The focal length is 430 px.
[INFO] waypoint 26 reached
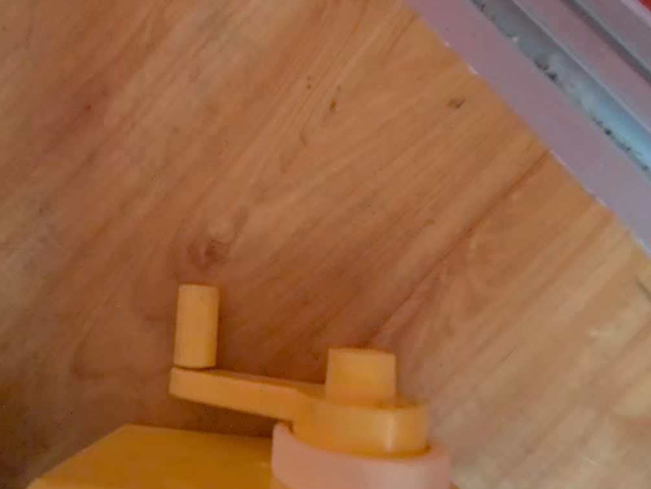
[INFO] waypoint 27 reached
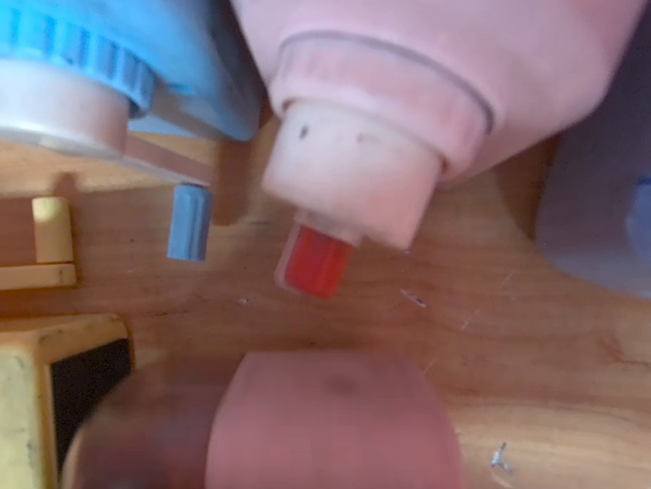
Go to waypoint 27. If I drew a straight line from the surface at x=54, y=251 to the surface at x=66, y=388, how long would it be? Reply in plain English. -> Somewhere around 55 millimeters.
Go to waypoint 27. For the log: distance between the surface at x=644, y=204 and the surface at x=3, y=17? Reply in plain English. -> Roughly 110 millimeters in a straight line.
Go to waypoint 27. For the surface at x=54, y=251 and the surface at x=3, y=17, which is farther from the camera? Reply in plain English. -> The surface at x=54, y=251, it's more distant.
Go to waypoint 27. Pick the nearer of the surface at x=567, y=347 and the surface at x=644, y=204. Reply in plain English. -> The surface at x=644, y=204 is closer.
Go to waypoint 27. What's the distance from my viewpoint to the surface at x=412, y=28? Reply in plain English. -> That's 56 millimeters.
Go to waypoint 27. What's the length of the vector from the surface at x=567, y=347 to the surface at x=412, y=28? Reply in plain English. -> Looks like 106 millimeters.
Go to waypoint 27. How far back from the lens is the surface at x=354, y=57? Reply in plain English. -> That's 58 millimeters.
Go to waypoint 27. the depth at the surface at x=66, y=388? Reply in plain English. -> The camera is 93 millimeters from the surface at x=66, y=388.
